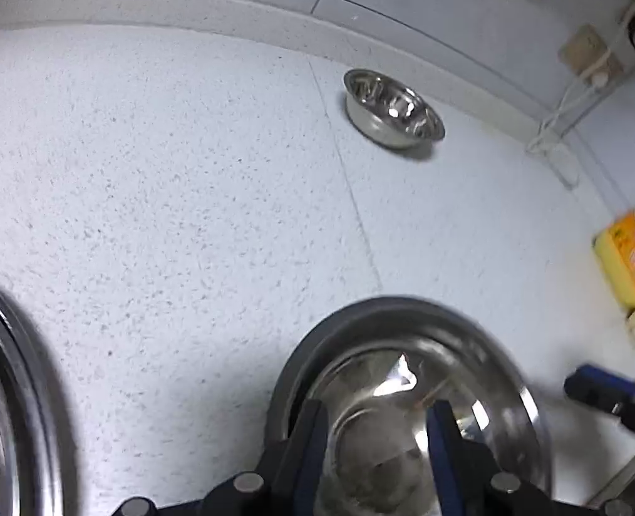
Prompt: The spot at pixel column 394, row 507 and the spot at pixel column 523, row 467: distance? Use inches. Round it.
Response: 3

Prompt: The spot at pixel column 366, row 118 and the spot at pixel column 495, row 225: distance? Use inches. Round it.
Response: 7

Prompt: The spot at pixel column 359, row 228 and the spot at pixel column 617, row 431: distance? Use inches. Round it.
Response: 15

Prompt: Report the depth value at the spot at pixel column 617, row 431. Use inches. Round it.
Response: 12

Prompt: Estimate the camera's range to the spot at pixel column 359, row 228. Use inches. Round it.
Response: 12

Prompt: Is the spot at pixel column 484, row 250 more distant from the camera than 20 inches? Yes or no?
Response: No

Prompt: Compare the depth of the spot at pixel column 523, row 467 and the spot at pixel column 495, row 225; which is closer to the camera?
Response: spot at pixel column 523, row 467

Prompt: I want to know how far the spot at pixel column 366, row 118 is from the camera. Use inches. Round it.
Response: 14

